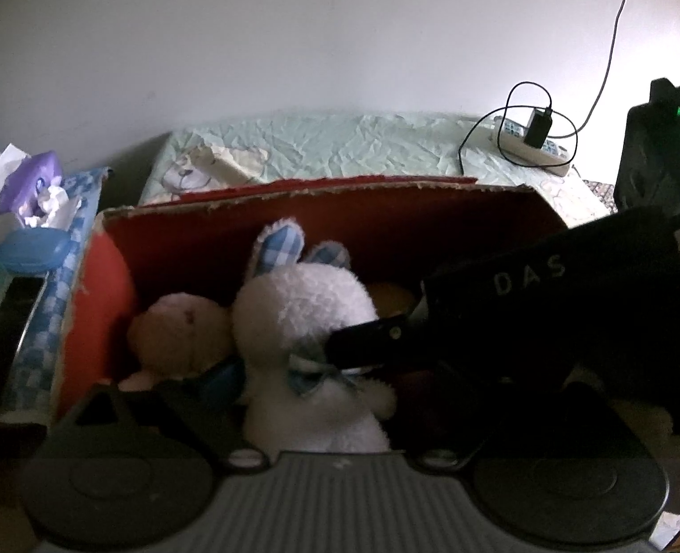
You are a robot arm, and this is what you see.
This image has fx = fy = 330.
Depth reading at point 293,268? 149 mm.
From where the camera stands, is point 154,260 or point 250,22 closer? Point 154,260.
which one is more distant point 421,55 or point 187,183 Point 421,55.
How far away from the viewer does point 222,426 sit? 71 mm.
